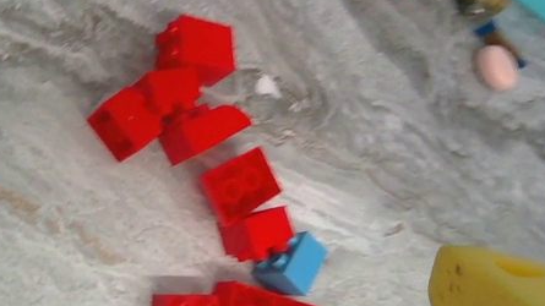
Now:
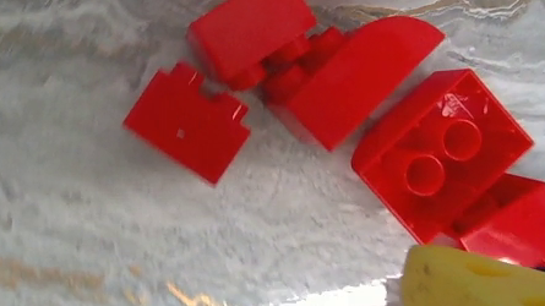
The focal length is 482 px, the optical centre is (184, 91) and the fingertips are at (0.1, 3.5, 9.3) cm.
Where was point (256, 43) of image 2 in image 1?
[173, 93]
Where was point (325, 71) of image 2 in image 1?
[199, 118]
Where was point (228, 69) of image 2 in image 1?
[157, 100]
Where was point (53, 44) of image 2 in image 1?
[56, 65]
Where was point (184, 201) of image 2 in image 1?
[100, 177]
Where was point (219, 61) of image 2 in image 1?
[154, 95]
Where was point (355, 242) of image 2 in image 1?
[187, 234]
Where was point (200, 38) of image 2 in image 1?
[149, 80]
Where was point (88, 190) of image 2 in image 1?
[48, 151]
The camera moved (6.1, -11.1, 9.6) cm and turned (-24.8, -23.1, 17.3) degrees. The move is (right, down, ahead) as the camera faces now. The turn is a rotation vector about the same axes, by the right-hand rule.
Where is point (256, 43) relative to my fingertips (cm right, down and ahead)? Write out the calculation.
Match in image 1: (173, 93)
Lens distortion: small
With the camera's turn undone = (173, 93) rotated by (24.8, 23.1, -17.3) degrees = (351, -168)
Parallax in y = -168 − 43 = -211 px
Pixels from centre = -168 − 91 = -259 px
Depth = (focal length × move down − pixels from centre × move ahead) / parallax = (482 × (-11.1) − (-259) × 9.6) / (-211) = (-5350.2 − (-2486.4)) / (-211) = -2863.8 / (-211) = 13.6 cm
Right of the camera = (x − centre x) × depth / focal length = (256 − 184) × 13.6 / 482 = 2.0 cm
Down from the camera = (y − centre y) × depth / focal length = (43 − 91) × 13.6 / 482 = -1.4 cm
Offset = (right, down, depth) − fingertips = (2.0, -1.4, 13.6) − (0.1, 3.5, 9.3) = (1.9, -4.9, 4.3) cm
Between the fingers? no
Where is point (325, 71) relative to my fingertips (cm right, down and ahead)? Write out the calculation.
Match in image 1: (199, 118)
Lens distortion: small
With the camera's turn undone = (199, 118) rotated by (24.8, 23.1, -17.3) degrees = (391, -150)
Parallax in y = -150 − 71 = -221 px
Pixels from centre = -150 − 91 = -241 px
Depth = (focal length × move down − pixels from centre × move ahead) / parallax = (482 × (-11.1) − (-241) × 9.6) / (-221) = (-5350.2 − (-2313.6)) / (-221) = -3036.6 / (-221) = 13.7 cm
Right of the camera = (x − centre x) × depth / focal length = (325 − 184) × 13.7 / 482 = 4.0 cm
Down from the camera = (y − centre y) × depth / focal length = (71 − 91) × 13.7 / 482 = -0.6 cm
Offset = (right, down, depth) − fingertips = (4.0, -0.6, 13.7) − (0.1, 3.5, 9.3) = (3.9, -4.1, 4.4) cm
Between the fingers? no
